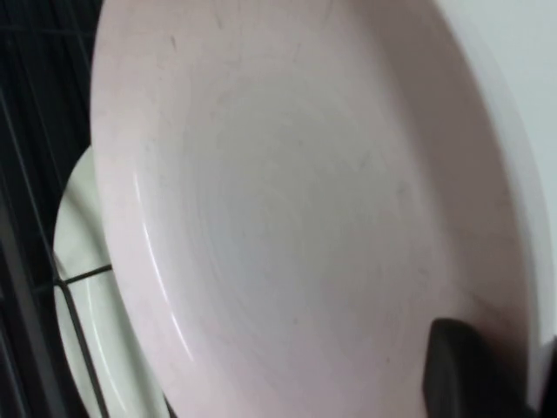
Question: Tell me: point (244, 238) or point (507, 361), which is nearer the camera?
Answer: point (507, 361)

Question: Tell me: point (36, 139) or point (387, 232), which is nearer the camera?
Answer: point (387, 232)

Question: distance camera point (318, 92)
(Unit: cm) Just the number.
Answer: 16.0

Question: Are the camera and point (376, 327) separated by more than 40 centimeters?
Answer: No

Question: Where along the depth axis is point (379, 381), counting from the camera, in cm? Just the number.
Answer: 16.9

